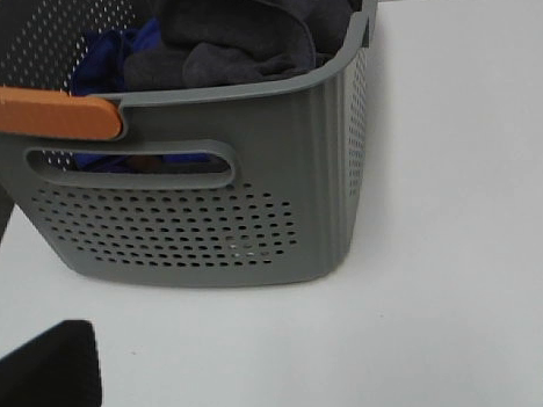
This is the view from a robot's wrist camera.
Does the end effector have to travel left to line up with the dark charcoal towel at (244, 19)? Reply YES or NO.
YES
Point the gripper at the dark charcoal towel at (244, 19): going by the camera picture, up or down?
Up
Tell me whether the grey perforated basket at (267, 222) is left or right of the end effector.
Left
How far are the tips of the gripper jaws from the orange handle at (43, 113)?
Around 24.1 cm
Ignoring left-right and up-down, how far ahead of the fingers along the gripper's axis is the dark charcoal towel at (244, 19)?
Around 37.5 cm
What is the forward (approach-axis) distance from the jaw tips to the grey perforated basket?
Around 24.4 cm
